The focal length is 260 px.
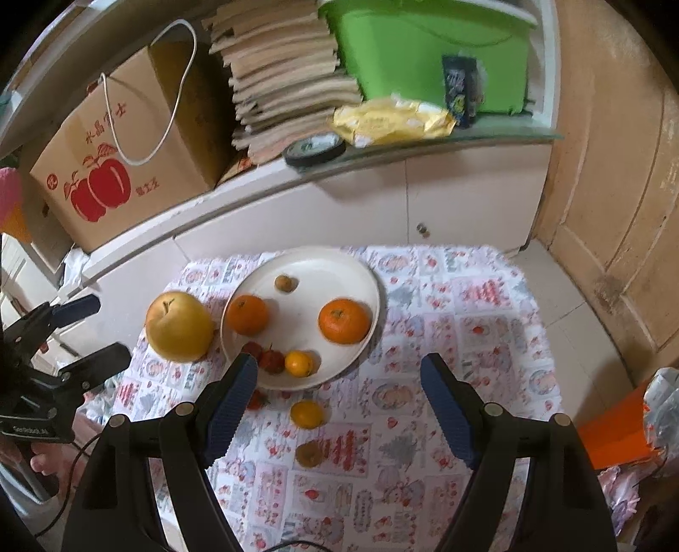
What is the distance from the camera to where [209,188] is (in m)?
0.367

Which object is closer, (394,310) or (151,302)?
(394,310)

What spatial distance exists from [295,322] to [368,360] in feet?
0.336

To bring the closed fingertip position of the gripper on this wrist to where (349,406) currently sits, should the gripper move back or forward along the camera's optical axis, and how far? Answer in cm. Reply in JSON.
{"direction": "forward", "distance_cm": 10.9}

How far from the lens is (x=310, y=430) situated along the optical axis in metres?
0.229

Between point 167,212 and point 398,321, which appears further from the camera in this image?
point 167,212

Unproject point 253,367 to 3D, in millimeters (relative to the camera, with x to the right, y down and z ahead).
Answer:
(-38, 36, 107)

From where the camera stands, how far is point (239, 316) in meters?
0.286

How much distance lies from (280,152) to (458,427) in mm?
435

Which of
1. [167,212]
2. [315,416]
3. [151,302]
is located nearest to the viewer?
[315,416]

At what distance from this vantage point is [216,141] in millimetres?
378

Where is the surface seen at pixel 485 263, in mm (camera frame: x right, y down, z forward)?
(193, -30, 306)

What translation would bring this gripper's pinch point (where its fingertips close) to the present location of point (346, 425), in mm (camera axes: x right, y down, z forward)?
(6, 98, 97)

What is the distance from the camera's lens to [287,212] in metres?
0.424

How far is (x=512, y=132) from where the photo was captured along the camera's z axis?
0.333m

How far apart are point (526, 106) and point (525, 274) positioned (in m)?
0.511

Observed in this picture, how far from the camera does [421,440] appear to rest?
201 mm

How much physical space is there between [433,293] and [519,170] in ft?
1.430

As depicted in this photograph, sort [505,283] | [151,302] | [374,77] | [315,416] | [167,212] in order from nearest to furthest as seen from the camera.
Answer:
[315,416] → [505,283] → [374,77] → [167,212] → [151,302]

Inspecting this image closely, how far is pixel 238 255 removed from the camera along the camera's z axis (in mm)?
414

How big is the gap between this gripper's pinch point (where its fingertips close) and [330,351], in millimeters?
152

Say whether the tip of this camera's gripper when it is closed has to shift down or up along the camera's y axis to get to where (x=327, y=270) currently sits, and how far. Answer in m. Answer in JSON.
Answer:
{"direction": "up", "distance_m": 0.057}

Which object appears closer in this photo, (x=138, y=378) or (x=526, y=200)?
(x=138, y=378)

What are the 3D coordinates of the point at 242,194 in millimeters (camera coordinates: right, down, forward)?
(-153, -145, 372)

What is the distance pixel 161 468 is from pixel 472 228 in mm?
741

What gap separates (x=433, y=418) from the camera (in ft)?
0.692

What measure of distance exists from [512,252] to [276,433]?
80.9 centimetres
